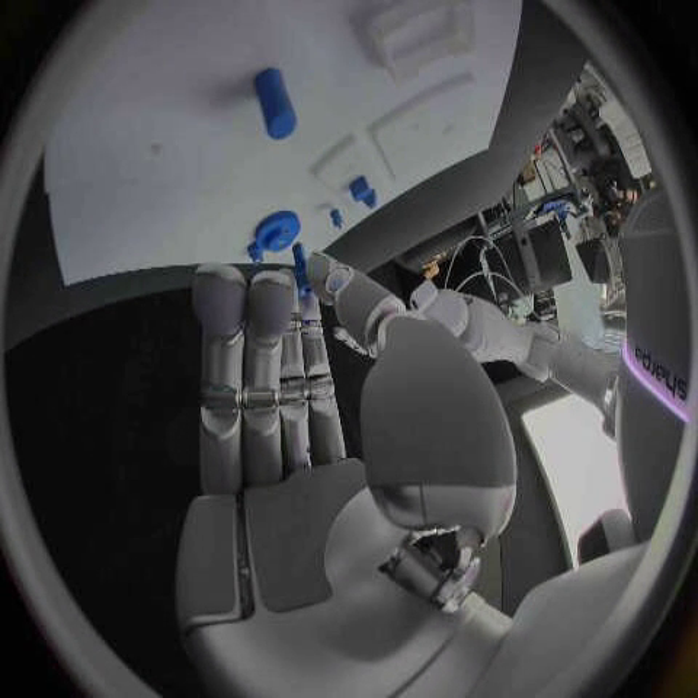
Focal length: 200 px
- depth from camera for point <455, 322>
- 35.7 centimeters
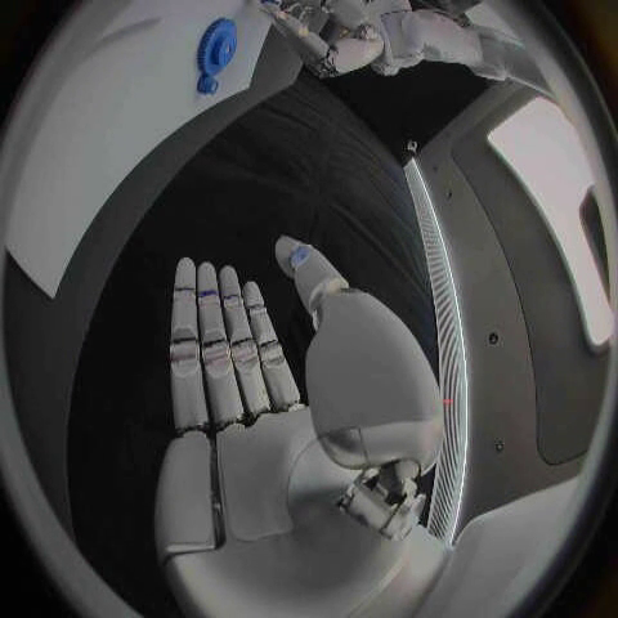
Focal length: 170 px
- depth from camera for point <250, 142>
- 85.3 centimeters
